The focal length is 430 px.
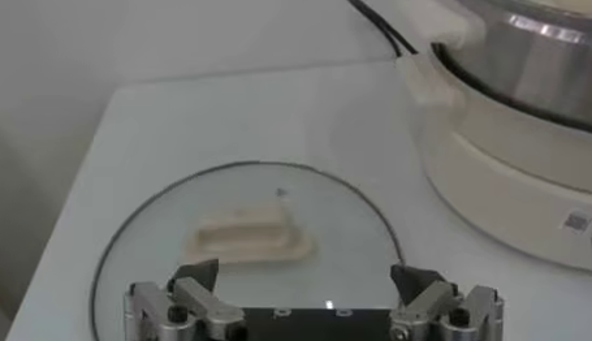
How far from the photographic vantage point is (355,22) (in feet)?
2.092

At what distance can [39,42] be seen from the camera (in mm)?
587

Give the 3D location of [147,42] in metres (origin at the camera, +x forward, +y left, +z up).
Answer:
(0.611, 0.215, 0.185)

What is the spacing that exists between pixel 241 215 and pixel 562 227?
0.876ft

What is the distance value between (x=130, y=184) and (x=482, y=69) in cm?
37.6

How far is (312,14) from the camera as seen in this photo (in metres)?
0.619

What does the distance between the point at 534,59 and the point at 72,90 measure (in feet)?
2.004

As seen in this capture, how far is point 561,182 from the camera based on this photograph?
13.30 inches

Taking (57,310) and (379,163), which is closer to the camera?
(57,310)

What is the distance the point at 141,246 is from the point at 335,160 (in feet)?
0.768

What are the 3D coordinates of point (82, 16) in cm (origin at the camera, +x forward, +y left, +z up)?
(57.6, 29.4, 21.2)

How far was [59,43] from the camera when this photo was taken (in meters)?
0.593

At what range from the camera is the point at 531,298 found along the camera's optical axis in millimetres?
367

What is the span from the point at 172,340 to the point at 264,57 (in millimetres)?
556

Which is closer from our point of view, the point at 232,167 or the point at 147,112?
the point at 232,167

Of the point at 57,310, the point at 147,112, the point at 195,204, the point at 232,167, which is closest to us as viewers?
the point at 57,310

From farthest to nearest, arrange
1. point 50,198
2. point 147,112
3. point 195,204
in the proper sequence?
point 50,198 → point 147,112 → point 195,204

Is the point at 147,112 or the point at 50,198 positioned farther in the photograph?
the point at 50,198

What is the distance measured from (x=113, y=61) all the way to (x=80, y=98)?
86 mm

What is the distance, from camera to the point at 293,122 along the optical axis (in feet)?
1.853

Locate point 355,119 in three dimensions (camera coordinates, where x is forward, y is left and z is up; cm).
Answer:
(56.7, -7.8, 6.8)

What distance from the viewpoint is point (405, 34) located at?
2.132 feet

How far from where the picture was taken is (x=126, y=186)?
481 millimetres
